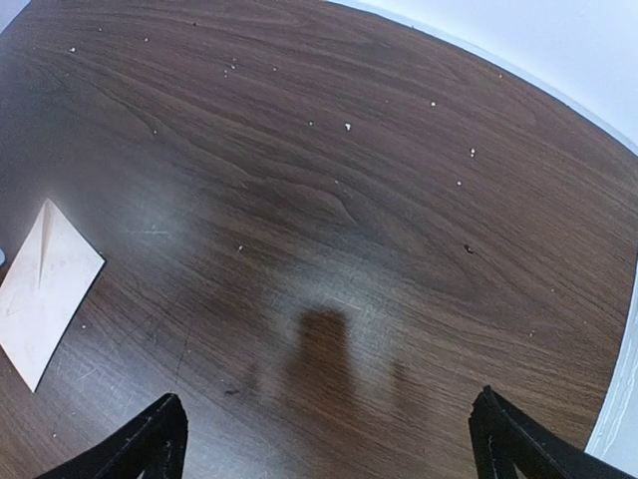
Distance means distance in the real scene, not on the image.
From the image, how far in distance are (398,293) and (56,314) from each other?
302mm

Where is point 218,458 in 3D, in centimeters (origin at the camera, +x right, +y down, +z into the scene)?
(-8.0, 16.7, 21.0)

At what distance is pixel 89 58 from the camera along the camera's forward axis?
325 millimetres

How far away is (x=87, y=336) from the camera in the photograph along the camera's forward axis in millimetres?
235

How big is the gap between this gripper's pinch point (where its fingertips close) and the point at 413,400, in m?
0.157

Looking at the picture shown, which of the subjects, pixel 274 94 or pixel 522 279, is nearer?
pixel 522 279

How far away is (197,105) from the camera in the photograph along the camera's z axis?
0.958 feet

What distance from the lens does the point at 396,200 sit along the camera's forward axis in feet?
0.861

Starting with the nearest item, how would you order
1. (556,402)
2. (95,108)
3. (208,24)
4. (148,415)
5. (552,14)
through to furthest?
1. (148,415)
2. (556,402)
3. (552,14)
4. (95,108)
5. (208,24)

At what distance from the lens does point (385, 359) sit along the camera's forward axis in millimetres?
230

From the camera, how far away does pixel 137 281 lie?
0.247 metres

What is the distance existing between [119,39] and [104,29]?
0.177ft

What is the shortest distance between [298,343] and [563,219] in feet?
0.841

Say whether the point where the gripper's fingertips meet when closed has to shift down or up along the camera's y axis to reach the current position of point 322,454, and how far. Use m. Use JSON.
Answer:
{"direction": "down", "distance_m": 0.103}

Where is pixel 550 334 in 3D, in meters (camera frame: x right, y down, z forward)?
(0.188, 0.081, 0.229)

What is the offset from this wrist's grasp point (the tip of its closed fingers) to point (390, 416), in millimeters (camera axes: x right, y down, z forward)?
(46, 75, 126)

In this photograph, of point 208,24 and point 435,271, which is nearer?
point 435,271

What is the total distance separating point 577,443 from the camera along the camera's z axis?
20.0 centimetres

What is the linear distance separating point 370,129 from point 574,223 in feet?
0.692

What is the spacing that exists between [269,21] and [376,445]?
1.377 feet

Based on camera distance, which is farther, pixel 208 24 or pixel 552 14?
pixel 208 24

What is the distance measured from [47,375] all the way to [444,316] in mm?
355

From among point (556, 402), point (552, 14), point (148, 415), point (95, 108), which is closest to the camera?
point (148, 415)

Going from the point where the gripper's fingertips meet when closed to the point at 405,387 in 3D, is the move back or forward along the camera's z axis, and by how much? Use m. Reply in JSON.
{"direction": "forward", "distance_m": 0.132}

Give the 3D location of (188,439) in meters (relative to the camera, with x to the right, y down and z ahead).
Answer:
(-0.104, 0.155, 0.214)

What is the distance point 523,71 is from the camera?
311 mm

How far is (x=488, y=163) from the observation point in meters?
0.271
